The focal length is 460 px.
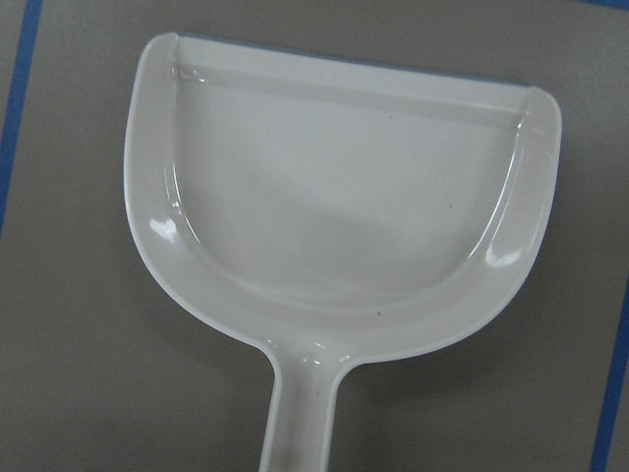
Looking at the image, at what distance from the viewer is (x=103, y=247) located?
270 mm

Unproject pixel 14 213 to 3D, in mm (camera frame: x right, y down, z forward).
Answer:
(-177, -15, 269)

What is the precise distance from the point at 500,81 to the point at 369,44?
80mm

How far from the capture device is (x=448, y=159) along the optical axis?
0.887 ft

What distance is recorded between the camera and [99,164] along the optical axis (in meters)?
0.27

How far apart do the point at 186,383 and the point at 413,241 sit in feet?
0.53

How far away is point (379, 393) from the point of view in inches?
10.75

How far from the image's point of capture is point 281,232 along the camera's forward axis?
0.27m

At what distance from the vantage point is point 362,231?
0.894 ft

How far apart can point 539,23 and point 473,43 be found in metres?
0.04

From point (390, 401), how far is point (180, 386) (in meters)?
0.13

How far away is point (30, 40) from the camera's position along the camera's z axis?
0.27m

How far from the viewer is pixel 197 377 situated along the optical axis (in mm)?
275

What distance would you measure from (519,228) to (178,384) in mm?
223

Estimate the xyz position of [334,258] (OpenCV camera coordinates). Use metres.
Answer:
(0.012, 0.012, 0.274)

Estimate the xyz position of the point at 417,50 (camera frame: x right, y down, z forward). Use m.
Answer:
(0.060, -0.110, 0.267)

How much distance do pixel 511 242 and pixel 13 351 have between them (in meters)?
0.30

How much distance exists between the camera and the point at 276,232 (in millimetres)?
273
